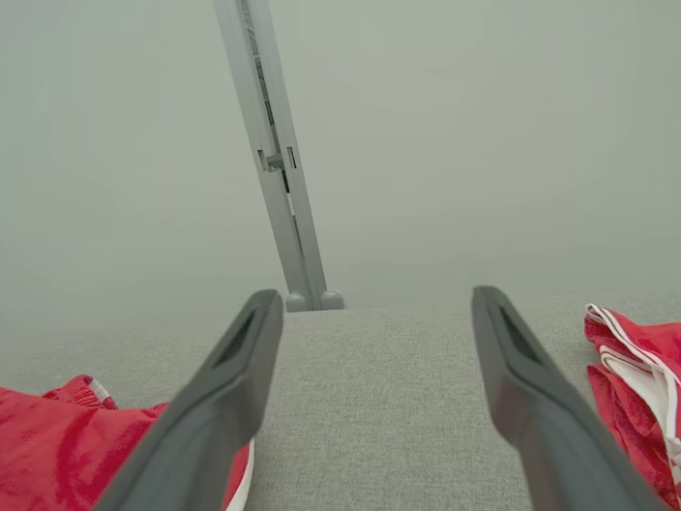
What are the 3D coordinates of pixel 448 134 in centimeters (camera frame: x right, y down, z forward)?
(16.8, -18.7, 73.5)

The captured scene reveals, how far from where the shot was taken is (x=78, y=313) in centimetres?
100.4

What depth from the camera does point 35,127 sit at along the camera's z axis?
0.861 m

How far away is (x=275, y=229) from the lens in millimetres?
858

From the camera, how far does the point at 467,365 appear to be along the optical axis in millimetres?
379

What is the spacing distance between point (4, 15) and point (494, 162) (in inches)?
32.79

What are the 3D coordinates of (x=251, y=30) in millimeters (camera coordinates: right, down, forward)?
(-135, -346, 746)

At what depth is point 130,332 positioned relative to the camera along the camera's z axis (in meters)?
0.564

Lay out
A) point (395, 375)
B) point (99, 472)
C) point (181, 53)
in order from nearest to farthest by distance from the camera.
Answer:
point (99, 472) < point (395, 375) < point (181, 53)

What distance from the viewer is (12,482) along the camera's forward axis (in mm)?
276

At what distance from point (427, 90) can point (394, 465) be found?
1.884 feet

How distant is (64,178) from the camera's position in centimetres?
89.0

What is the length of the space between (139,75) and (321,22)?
12.39 inches

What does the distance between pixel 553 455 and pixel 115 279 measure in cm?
100.3

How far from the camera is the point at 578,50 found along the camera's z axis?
0.656 meters

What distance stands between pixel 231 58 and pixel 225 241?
0.310 m

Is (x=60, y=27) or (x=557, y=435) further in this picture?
(x=60, y=27)

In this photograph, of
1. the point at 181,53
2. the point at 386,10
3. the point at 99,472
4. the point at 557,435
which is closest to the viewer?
the point at 557,435

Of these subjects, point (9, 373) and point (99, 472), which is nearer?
point (99, 472)

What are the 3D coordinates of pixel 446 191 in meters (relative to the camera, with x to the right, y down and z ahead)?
(0.173, -0.104, 0.769)

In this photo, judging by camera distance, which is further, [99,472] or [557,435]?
[99,472]

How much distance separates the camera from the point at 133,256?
0.928m

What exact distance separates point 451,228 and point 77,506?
2.123 ft
